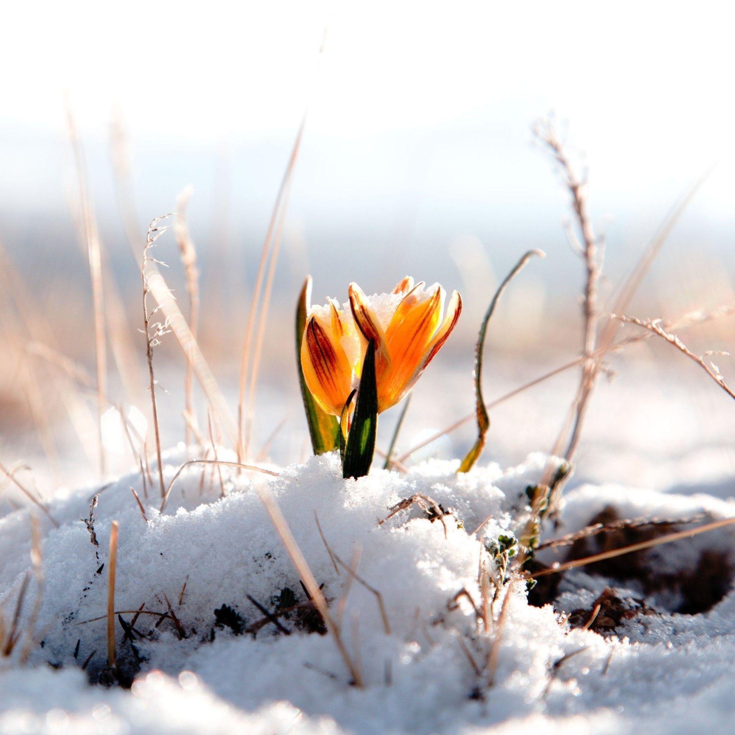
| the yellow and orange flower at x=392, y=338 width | 4.3 centimeters |
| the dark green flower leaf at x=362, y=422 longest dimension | 3.3 centimeters |
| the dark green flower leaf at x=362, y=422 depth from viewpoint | 22.7 centimeters |
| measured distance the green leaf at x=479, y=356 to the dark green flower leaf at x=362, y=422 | 4.4 centimeters |
